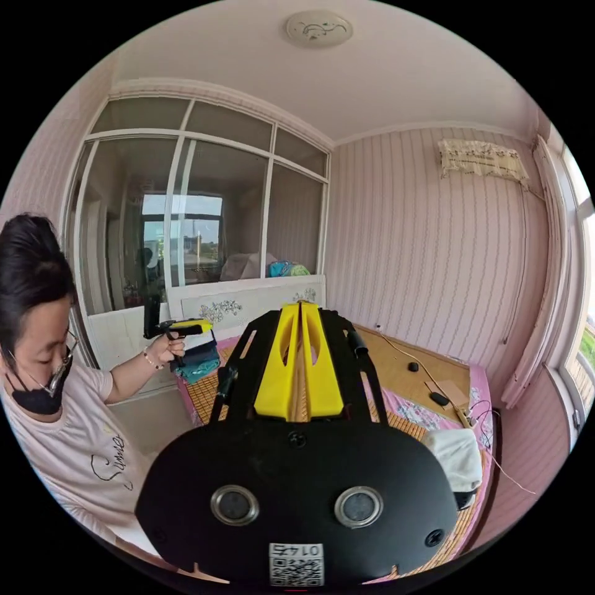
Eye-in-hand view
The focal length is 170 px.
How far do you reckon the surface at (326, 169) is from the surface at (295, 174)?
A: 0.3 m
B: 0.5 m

B

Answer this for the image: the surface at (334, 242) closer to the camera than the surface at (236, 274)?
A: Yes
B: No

B

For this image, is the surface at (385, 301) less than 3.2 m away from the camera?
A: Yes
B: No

A

